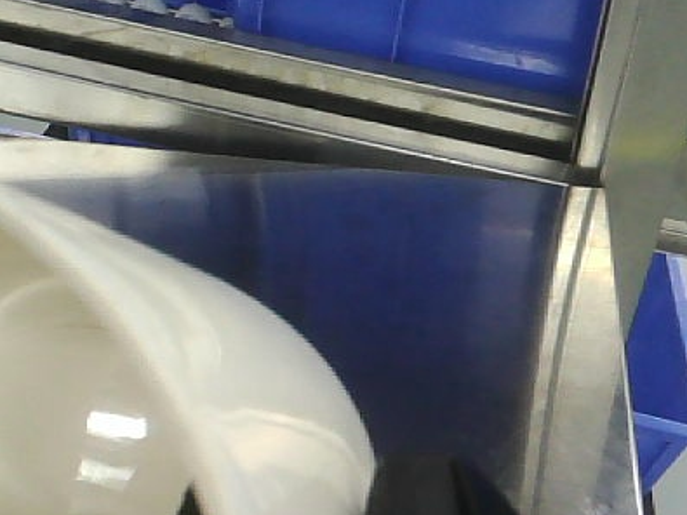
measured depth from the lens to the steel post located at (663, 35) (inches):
19.6
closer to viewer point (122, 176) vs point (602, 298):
point (602, 298)
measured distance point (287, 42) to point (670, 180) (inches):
10.9
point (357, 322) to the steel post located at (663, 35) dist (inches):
9.5
